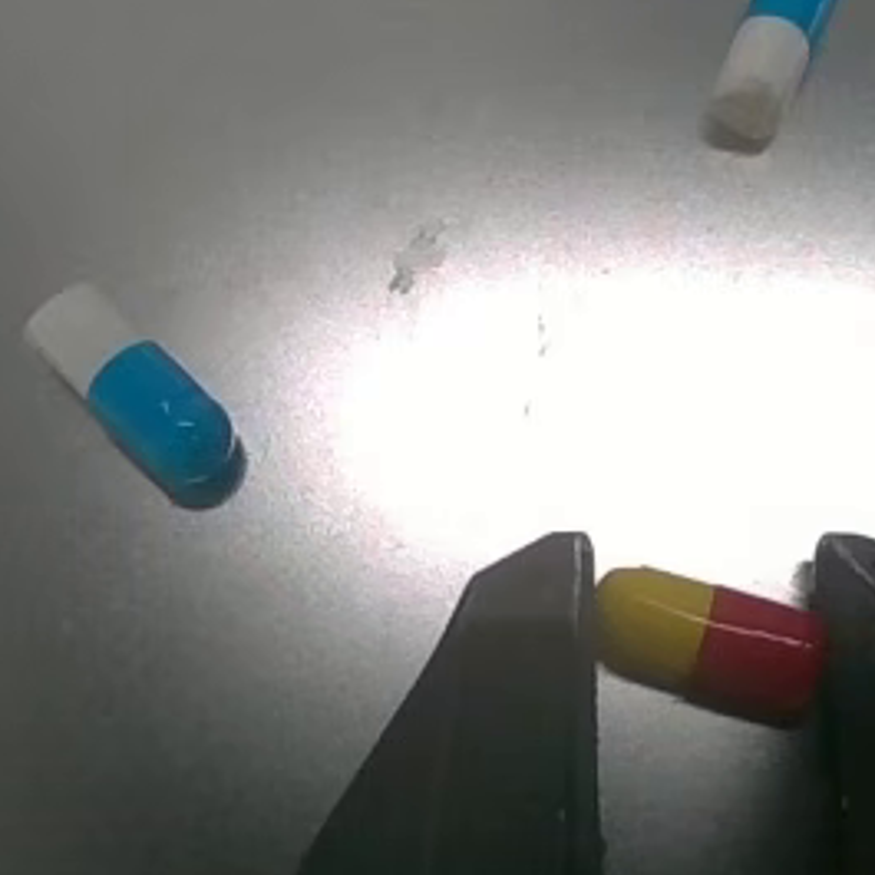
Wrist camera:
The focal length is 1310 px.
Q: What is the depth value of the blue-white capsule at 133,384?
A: 10.5 centimeters.
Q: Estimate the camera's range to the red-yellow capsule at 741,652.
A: 9.9 centimeters.
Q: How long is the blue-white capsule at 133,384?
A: 2.3 centimeters.
